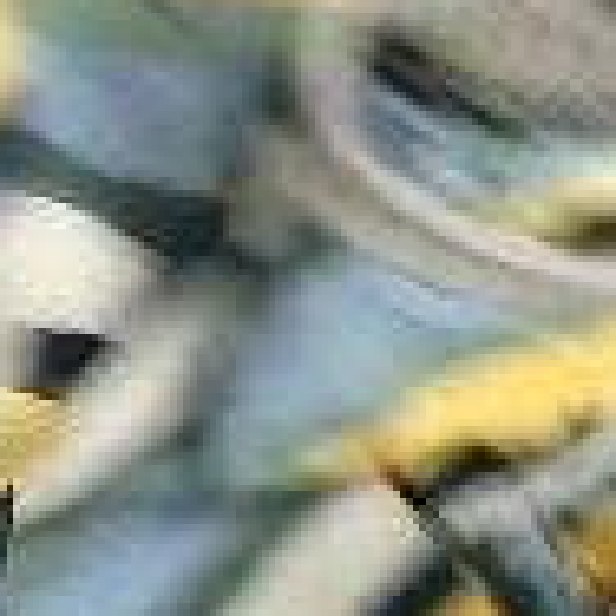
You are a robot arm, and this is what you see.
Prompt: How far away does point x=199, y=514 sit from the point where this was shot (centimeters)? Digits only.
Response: 35.4

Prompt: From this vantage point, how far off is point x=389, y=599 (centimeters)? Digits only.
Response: 37.4

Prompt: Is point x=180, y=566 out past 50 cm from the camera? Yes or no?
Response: no

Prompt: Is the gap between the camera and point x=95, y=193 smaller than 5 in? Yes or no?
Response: no

